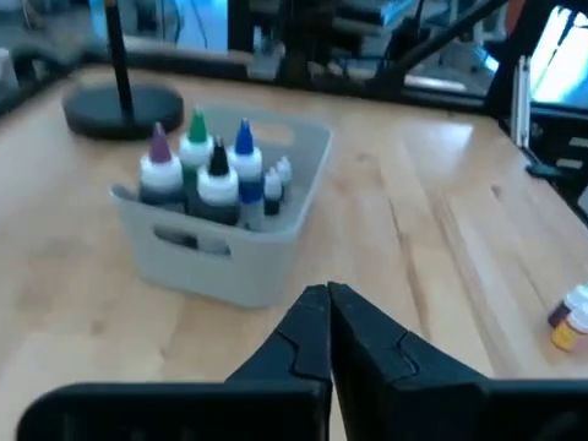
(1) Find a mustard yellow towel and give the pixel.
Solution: I can't see the mustard yellow towel here.
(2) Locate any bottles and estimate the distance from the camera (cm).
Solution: [199, 162], 29.3 cm
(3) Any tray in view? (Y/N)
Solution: Y
